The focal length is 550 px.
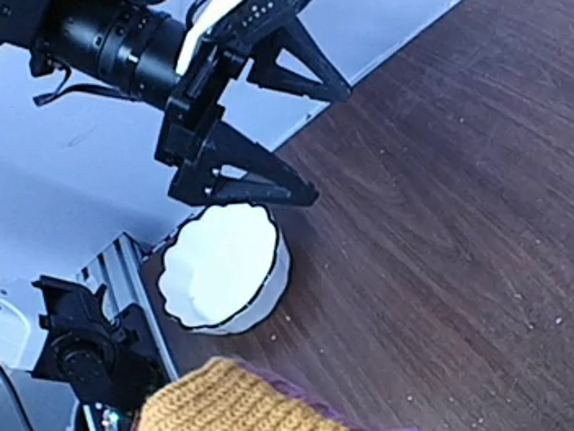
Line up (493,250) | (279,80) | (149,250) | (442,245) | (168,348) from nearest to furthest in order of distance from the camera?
1. (279,80)
2. (493,250)
3. (442,245)
4. (168,348)
5. (149,250)

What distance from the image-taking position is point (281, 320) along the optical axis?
501mm

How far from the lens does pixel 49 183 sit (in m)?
0.613

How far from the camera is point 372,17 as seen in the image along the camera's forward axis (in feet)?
2.147

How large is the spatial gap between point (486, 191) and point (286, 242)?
0.657 ft

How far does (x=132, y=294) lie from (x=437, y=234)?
354mm

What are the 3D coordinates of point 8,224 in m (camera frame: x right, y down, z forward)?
(-0.338, 0.015, 0.616)

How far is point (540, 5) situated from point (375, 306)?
1.278 ft

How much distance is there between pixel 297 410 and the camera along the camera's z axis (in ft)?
0.364

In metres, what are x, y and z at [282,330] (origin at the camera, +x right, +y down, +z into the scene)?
(-0.005, 0.103, 0.493)

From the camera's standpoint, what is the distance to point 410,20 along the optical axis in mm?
674

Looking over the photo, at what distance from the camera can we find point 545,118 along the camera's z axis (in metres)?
0.469

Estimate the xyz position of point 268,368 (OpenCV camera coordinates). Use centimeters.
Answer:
(-1.8, 13.5, 47.9)

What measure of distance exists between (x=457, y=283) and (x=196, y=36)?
0.912ft

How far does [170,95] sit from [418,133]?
0.973 feet

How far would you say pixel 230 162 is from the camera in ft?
0.978

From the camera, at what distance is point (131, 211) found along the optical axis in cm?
68.3

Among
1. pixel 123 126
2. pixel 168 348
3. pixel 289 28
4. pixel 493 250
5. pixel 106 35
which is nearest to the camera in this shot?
pixel 106 35

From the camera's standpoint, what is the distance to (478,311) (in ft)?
1.341

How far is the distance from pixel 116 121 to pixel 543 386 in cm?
50.8

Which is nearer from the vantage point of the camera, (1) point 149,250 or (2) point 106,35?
(2) point 106,35

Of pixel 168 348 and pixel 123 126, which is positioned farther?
pixel 123 126
